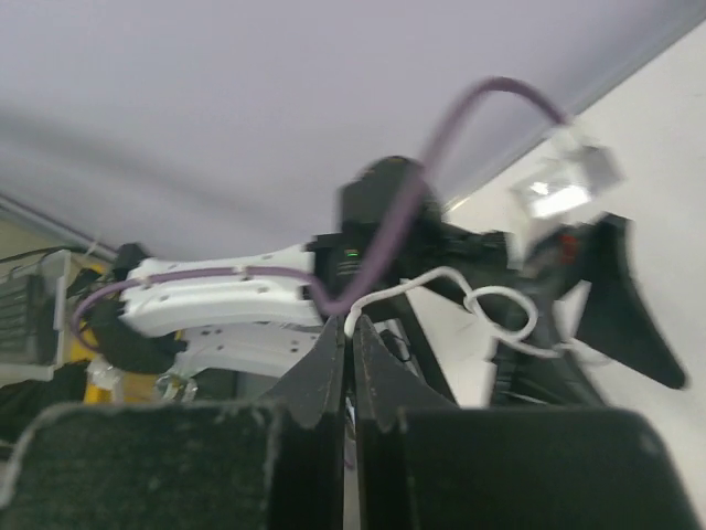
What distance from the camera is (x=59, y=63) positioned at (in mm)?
518

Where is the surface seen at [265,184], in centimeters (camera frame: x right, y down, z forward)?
(-14.6, -14.1, 70.6)

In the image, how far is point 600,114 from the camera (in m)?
0.65

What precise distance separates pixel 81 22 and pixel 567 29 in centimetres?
66.2

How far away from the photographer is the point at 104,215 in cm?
67.4

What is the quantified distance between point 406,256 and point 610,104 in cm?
55.5

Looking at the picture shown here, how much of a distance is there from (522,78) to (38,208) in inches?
30.48

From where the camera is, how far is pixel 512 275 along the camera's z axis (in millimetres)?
286

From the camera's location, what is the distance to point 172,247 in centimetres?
74.8

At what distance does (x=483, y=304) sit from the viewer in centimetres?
29.9

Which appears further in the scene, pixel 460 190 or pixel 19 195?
pixel 460 190

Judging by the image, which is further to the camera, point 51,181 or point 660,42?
point 660,42

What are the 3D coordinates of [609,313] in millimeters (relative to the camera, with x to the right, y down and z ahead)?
(187, 31, 312)

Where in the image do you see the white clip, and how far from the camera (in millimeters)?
(563, 188), 245 millimeters

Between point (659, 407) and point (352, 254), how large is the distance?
1.239ft

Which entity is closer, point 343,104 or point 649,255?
point 649,255

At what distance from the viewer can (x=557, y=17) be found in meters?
0.63

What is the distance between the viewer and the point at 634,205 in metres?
0.56

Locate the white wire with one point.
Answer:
(491, 300)
